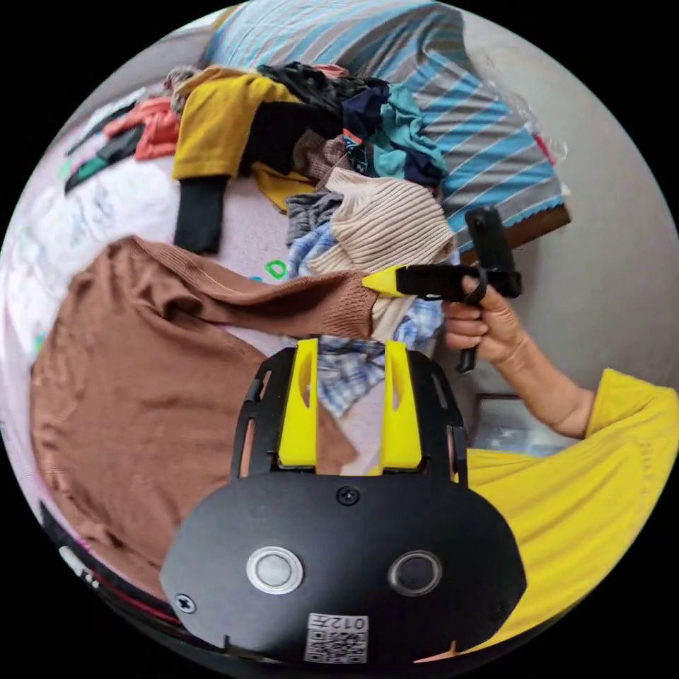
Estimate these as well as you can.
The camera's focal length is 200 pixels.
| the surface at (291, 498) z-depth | 4.5 cm. |
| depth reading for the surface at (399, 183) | 32.6 cm. |
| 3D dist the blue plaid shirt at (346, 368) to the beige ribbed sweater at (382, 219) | 27.7 cm. |
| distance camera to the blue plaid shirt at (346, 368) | 36.1 cm. |
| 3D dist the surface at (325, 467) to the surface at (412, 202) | 52.1 cm. |
